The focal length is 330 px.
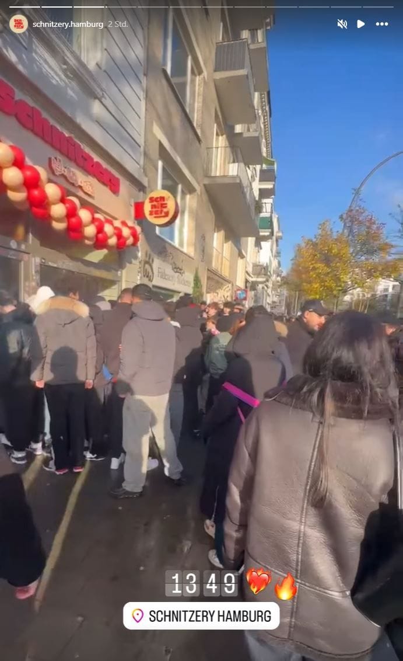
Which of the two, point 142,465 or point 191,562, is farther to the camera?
point 142,465

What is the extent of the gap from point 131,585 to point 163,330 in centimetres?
184

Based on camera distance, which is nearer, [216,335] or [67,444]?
[67,444]

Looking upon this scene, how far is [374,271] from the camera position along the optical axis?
437 inches

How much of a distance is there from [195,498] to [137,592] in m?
1.08

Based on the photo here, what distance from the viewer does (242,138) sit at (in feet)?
52.7

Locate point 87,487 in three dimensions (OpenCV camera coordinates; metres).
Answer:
(-1.07, 1.47, 3.08)

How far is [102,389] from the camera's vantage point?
3.83m

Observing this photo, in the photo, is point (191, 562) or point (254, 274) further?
point (254, 274)

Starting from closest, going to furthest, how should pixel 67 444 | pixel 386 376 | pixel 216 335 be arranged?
pixel 386 376 → pixel 67 444 → pixel 216 335

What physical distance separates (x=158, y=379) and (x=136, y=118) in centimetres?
614

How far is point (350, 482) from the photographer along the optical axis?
1050 mm

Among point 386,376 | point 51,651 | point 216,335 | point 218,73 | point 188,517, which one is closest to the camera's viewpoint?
point 386,376

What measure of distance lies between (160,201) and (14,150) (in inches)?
149

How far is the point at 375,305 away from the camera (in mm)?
14133

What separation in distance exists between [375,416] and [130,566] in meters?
2.01

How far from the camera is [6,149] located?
3127 millimetres

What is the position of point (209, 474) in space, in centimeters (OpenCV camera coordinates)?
(6, 111, 254)

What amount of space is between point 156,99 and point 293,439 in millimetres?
8514

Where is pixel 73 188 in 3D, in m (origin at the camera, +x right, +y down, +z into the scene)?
(-1.95, -2.15, 4.99)

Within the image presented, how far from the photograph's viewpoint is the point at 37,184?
3.56 metres

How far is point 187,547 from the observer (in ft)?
7.93

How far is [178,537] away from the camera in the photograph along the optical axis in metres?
2.51
